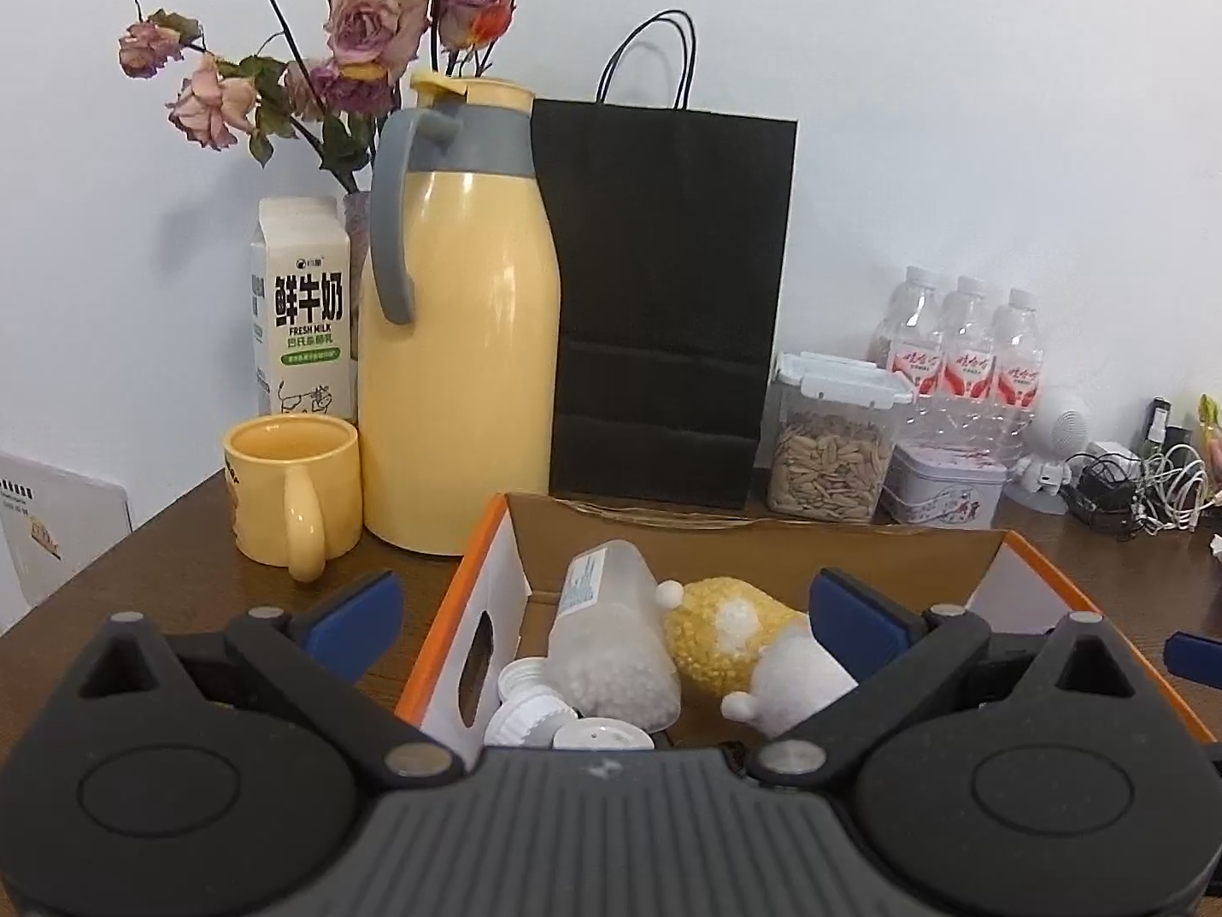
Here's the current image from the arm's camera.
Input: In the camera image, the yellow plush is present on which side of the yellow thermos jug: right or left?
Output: right
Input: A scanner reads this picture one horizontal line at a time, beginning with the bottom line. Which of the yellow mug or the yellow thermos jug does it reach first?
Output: the yellow mug
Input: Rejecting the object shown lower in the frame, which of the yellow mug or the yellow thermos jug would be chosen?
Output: the yellow thermos jug
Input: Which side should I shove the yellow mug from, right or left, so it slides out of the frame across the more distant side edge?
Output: left
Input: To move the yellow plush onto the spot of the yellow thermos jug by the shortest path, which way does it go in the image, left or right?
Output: left
